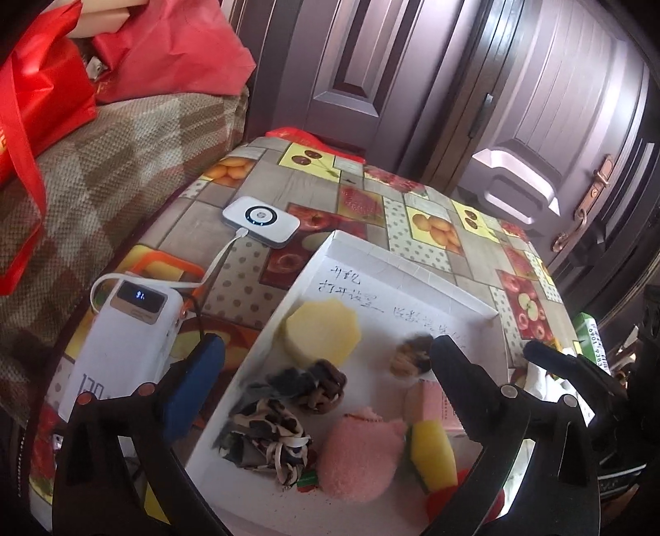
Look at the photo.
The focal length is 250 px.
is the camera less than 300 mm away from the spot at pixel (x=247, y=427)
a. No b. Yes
b
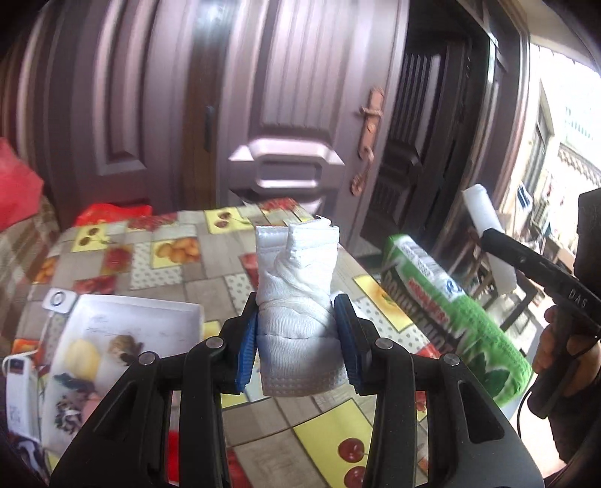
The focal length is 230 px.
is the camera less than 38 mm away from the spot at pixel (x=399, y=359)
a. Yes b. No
b
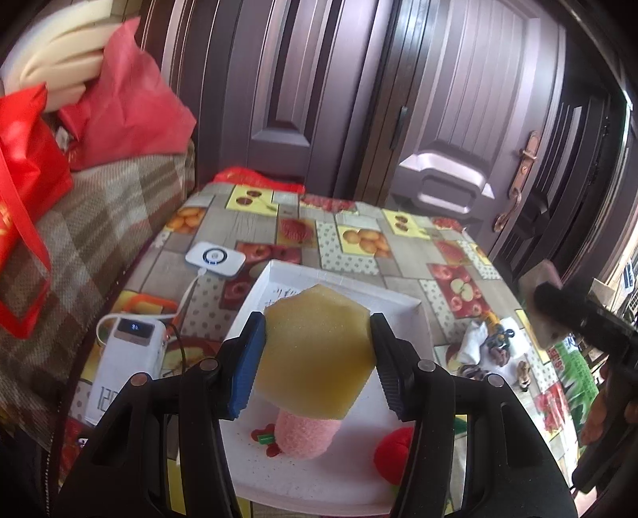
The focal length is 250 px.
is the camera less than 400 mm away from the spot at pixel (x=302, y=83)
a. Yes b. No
b
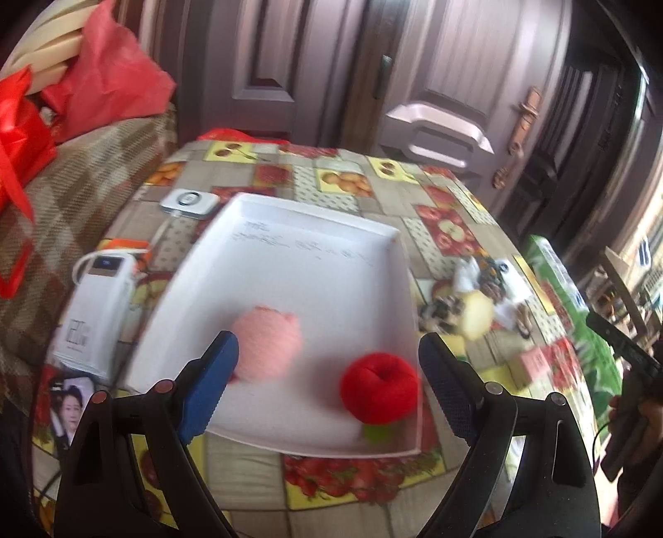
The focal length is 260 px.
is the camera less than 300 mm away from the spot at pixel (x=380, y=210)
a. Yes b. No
b
